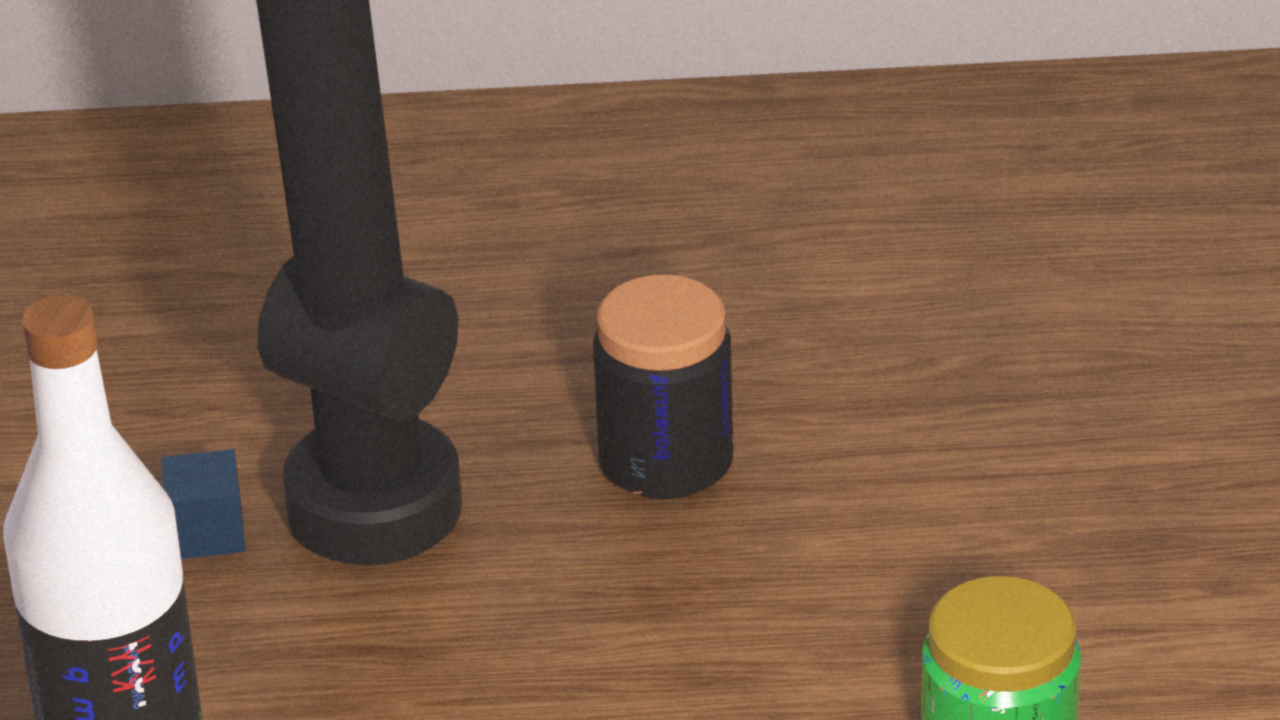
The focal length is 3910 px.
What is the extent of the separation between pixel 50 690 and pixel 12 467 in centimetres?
32.9

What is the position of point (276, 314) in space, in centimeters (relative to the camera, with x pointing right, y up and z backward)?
(-18.0, 2.3, -193.8)

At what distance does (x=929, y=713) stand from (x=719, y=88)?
614 mm

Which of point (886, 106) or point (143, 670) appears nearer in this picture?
point (143, 670)

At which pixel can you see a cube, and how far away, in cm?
(205, 502), 198.3 cm

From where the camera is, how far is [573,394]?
210.1cm

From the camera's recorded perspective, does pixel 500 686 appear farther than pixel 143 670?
Yes

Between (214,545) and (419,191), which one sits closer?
(214,545)

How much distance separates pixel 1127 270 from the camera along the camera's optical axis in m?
2.174

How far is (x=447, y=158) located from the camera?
2281mm

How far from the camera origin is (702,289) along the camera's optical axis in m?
2.004

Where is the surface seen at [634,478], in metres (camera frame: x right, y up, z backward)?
(-0.003, -0.061, -2.018)

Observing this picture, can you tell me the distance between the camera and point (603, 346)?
6.523 feet

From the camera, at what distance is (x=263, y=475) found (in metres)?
2.055

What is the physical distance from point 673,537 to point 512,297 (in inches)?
8.93

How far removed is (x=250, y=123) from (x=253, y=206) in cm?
8.5

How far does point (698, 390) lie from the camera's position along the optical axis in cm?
198.4

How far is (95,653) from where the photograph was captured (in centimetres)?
173.5
